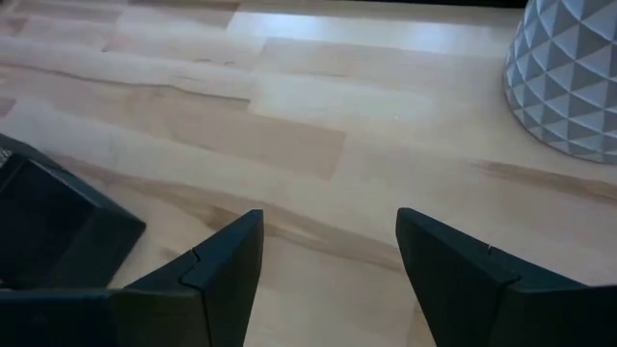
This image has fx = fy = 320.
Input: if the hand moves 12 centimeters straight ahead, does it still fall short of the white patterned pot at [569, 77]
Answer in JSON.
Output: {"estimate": false}
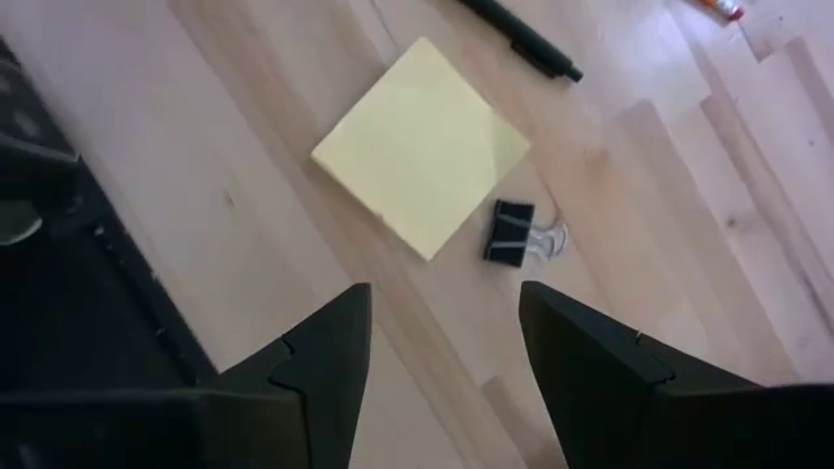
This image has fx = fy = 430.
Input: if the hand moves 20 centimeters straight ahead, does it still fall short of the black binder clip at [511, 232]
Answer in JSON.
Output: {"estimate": false}
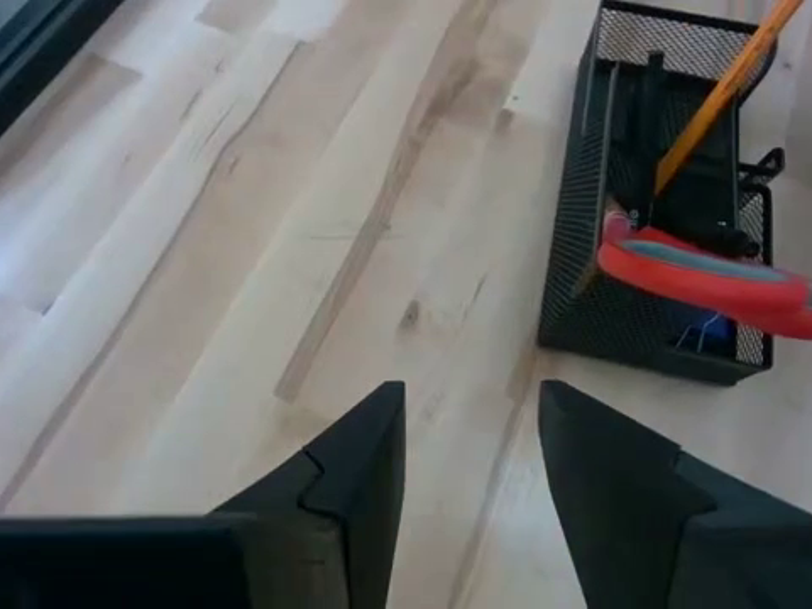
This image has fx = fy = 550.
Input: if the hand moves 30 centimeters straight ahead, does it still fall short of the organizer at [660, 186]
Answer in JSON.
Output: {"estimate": false}
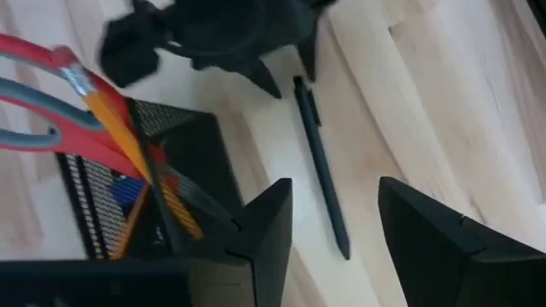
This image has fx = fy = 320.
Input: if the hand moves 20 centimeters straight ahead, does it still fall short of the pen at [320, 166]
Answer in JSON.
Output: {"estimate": false}
